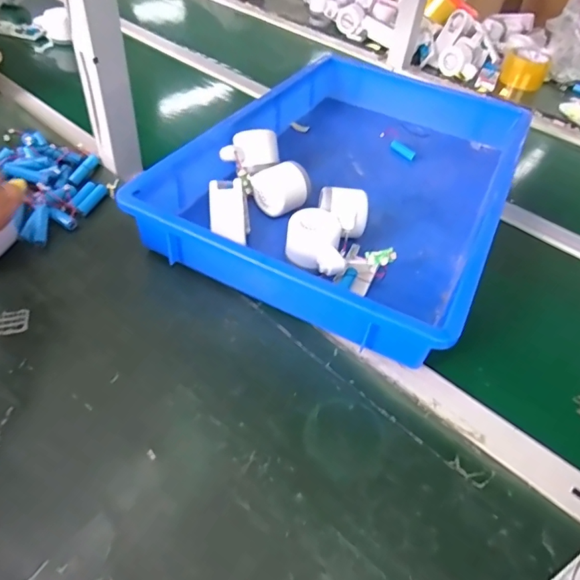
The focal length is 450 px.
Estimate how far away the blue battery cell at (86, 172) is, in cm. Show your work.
Edge pixels: (97, 156), (72, 184)
True span ~ 5.0 cm
Apparent span = sqrt((97 - 72)**2 + (184 - 156)**2) = 38 px
Distance from the camera = focal length * true span / apparent span = 450 * 5.0 / 38 = 59.2 cm
